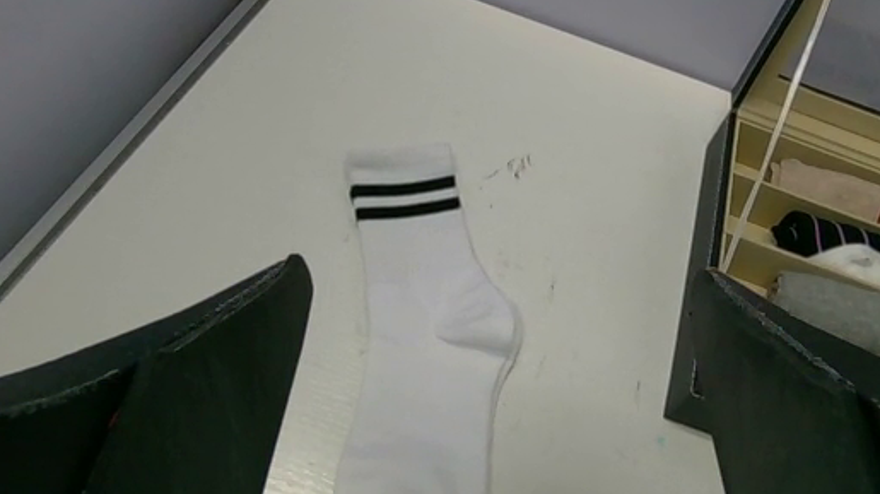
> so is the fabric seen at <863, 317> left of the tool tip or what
nope
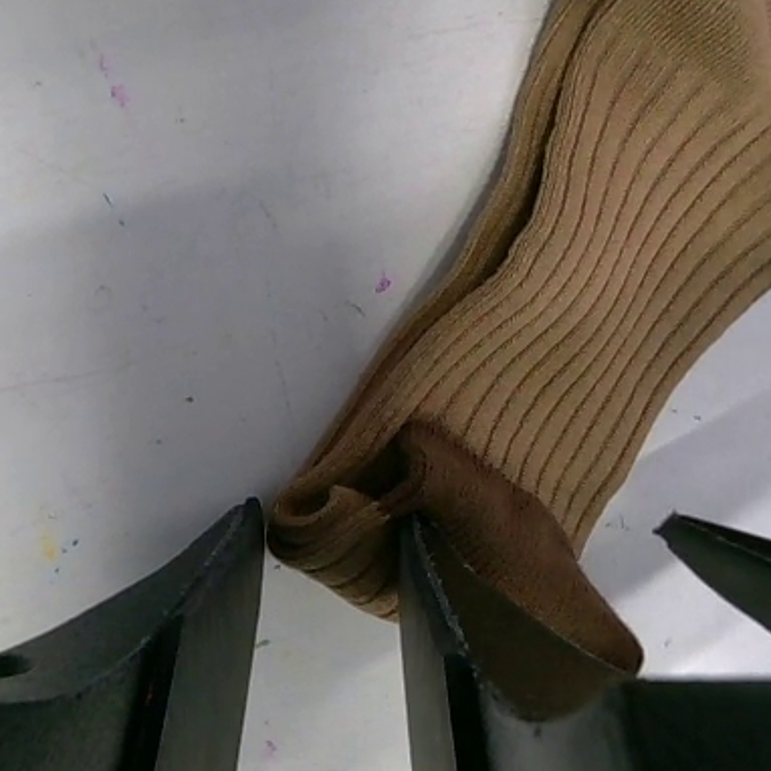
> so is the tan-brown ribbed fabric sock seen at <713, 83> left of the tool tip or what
nope
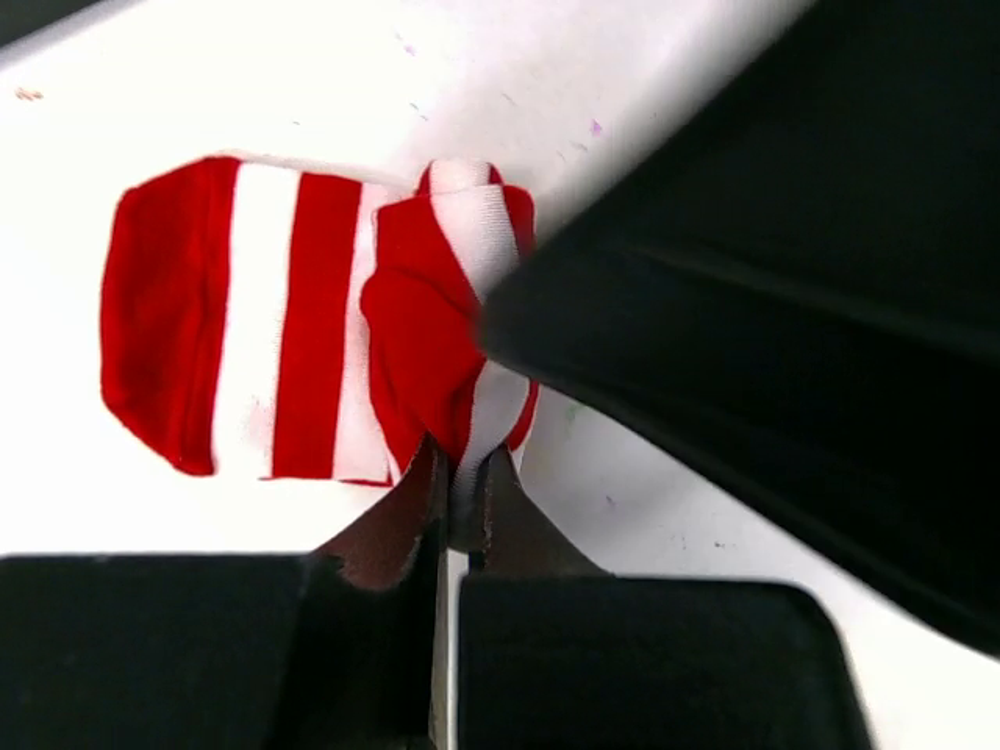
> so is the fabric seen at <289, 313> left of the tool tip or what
yep
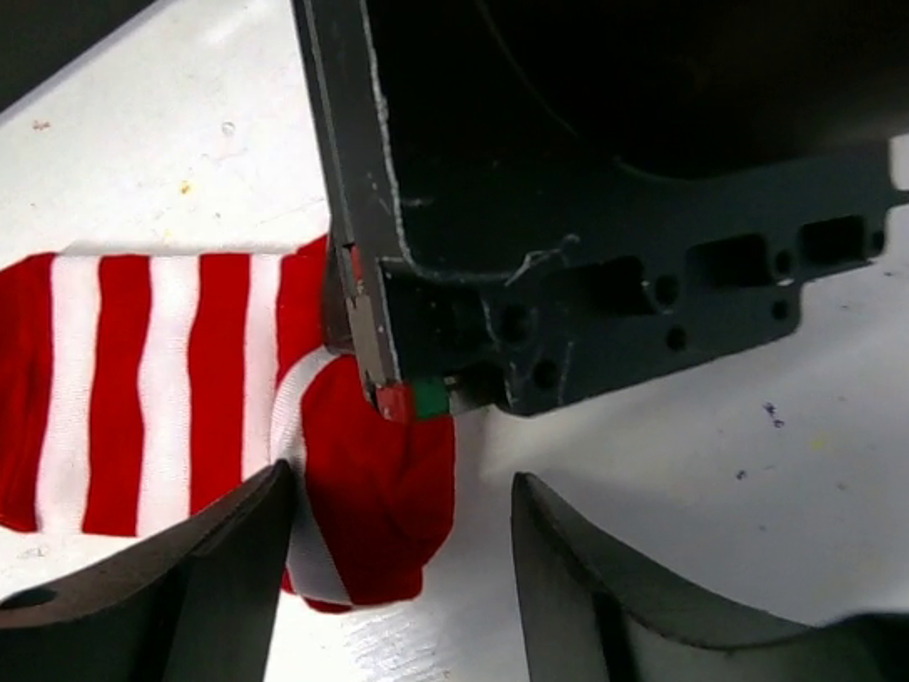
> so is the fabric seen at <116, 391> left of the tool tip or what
yep
